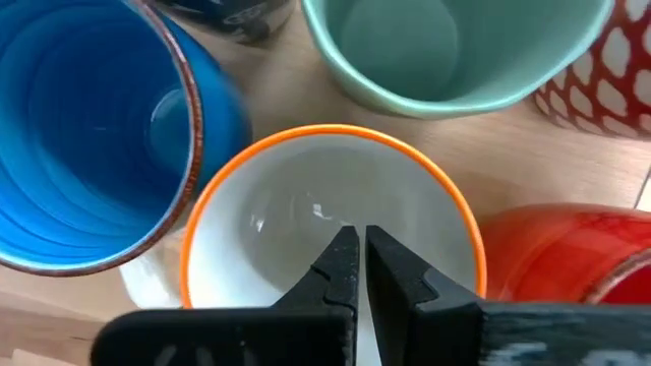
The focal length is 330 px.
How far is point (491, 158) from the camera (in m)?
0.19
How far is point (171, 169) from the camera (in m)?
0.19
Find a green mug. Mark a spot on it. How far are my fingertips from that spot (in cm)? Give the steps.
Where the fingertips would meet: at (364, 240), depth ≈ 10.9 cm
Green mug: at (432, 59), depth ≈ 18.0 cm
Ahead = object depth - fingertip depth = 18.0 - 10.9 = 7.1 cm
Right of the fingertips ≈ 4.4 cm
Down from the fingertips ≈ -8.7 cm
Distance = √(ahead² + right² + down²) = √(7.1² + 4.4² + (-8.7)²) = 12.1 cm
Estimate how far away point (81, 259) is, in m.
0.10
